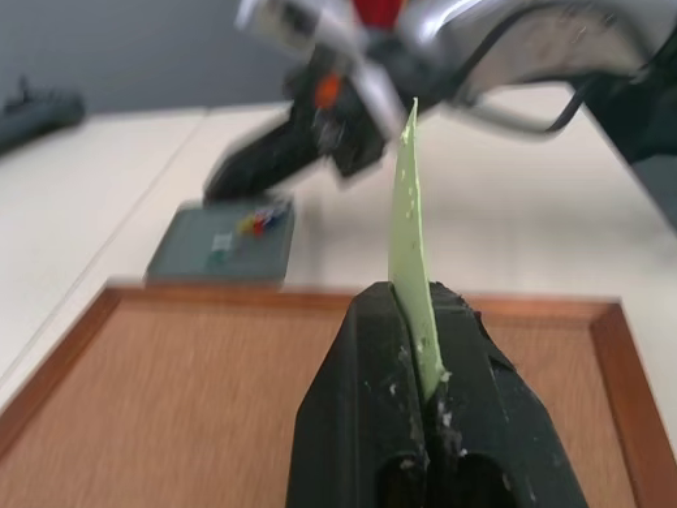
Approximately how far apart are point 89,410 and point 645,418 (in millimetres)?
248

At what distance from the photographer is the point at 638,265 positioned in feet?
0.976

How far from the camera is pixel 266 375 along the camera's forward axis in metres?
0.250

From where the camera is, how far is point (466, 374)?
0.212ft

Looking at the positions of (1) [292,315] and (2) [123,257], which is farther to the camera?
(2) [123,257]

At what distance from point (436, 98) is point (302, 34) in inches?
2.97

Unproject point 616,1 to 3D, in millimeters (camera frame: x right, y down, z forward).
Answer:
(126, -114, 225)

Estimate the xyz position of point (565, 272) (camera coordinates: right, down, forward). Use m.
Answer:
(0.134, 0.011, 0.297)

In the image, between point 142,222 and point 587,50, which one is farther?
point 142,222

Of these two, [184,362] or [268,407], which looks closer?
[268,407]

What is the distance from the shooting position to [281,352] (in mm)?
262

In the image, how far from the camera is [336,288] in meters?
0.308

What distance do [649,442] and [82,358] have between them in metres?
0.272

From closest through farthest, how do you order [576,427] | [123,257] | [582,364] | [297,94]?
[576,427] < [582,364] < [297,94] < [123,257]

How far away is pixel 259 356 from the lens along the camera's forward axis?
0.261 m

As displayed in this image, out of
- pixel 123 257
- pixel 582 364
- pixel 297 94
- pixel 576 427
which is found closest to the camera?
pixel 576 427

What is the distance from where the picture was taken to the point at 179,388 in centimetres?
25.1

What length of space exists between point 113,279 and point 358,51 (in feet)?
0.738

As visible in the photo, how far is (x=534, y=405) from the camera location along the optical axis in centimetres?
6.4

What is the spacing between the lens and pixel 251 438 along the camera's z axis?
0.731 feet

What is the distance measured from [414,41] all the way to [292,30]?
0.065m

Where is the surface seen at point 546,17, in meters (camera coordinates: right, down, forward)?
(0.098, -0.112, 0.238)

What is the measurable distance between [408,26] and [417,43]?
11mm
